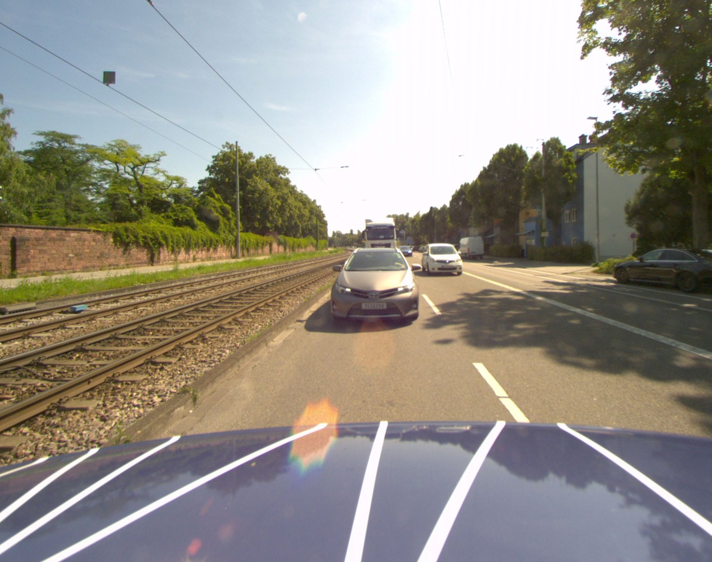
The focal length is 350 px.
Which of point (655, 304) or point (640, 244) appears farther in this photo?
point (640, 244)

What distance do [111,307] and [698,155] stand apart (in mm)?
21839

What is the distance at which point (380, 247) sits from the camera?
27.1m

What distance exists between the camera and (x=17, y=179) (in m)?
27.7

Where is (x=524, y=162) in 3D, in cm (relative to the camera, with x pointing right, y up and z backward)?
(1950, 1365, -3722)

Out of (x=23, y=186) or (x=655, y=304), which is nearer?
(x=655, y=304)

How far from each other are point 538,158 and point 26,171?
42697 millimetres

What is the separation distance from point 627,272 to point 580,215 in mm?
19876

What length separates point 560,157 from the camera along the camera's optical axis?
28.2 metres

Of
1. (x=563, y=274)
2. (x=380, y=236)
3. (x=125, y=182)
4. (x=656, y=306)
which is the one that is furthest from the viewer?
(x=125, y=182)

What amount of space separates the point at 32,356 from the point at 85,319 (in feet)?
10.1

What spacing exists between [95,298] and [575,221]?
3483cm

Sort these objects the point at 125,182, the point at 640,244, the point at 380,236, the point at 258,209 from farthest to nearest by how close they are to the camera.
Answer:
the point at 258,209, the point at 125,182, the point at 380,236, the point at 640,244

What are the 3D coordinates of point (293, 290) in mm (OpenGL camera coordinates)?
(-2093, -261, -12215)

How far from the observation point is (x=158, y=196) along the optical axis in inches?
1804

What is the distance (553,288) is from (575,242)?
23807mm

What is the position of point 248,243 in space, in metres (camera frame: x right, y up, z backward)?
(-11.39, 4.20, -38.14)

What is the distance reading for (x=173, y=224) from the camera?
27.0 meters

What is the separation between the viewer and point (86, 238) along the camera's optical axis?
17824 millimetres

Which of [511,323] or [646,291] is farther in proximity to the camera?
[646,291]

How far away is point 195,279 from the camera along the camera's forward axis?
53.1ft

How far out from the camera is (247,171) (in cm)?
5111

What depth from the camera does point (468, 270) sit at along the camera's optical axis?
20.1 m
